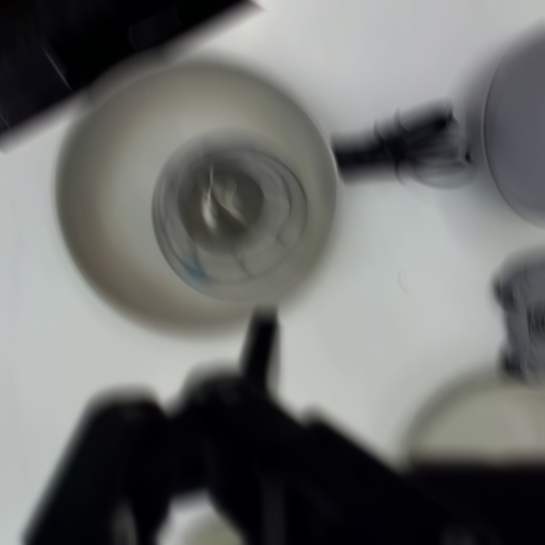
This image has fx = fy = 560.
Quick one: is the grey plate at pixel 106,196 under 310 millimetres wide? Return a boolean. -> true
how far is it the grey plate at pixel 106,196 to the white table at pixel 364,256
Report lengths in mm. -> about 238 millimetres
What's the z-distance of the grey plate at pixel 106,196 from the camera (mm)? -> about 449 millimetres
